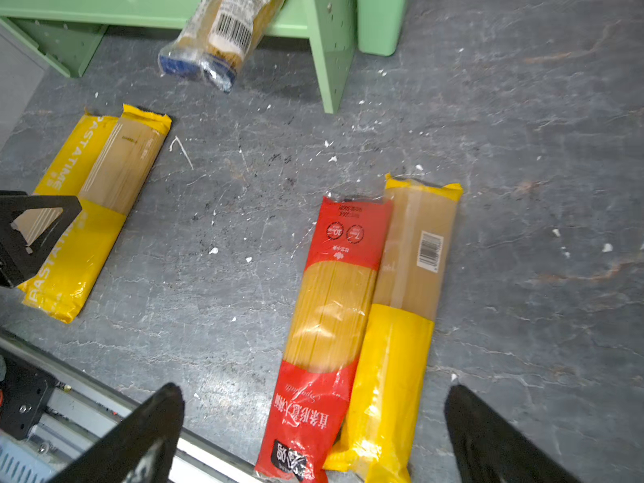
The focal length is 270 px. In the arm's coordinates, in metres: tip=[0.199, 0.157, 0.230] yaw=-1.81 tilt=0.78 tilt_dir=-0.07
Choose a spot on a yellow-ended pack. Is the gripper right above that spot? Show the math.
Yellow-ended pack: pixel (406, 293)
Spot straight below the gripper: (351, 355)
Offset right in the picture ≈ 0.058 m
Offset up in the picture ≈ 0.057 m
Picture right, in the arm's axes = (cos(yaw), sin(yaw)) = (cos(-1.81), sin(-1.81)) = (-0.237, -0.972)
Picture up, in the arm's axes = (-sin(yaw), cos(yaw)) = (0.972, -0.237)
Move = offset right * picture right + offset up * picture up = 0.058 * (-0.237, -0.972) + 0.057 * (0.972, -0.237) = (0.042, -0.070) m
Target = tip + move = (0.199, 0.157) + (0.042, -0.070) = (0.241, 0.087) m
Length of the move = sqrt(0.042^2 + (-0.070)^2) = 0.082 m
Lined up (within 0.02 m)? 0.082 >= 0.02, so no
